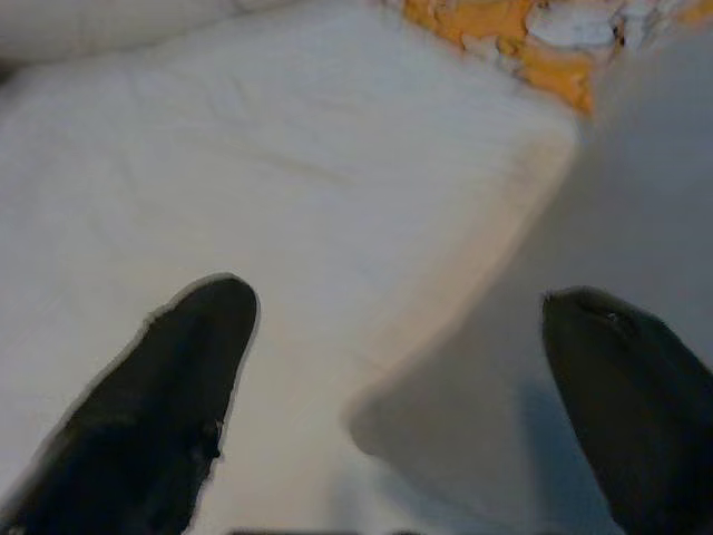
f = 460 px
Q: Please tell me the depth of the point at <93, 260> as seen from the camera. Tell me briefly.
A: 16.1in.
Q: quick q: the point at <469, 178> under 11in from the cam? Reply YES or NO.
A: NO
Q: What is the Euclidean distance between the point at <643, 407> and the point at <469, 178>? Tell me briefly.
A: Approximately 14.3in.
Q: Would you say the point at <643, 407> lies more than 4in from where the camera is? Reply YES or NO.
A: NO
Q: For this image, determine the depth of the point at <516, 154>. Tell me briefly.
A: That's 17.0in.
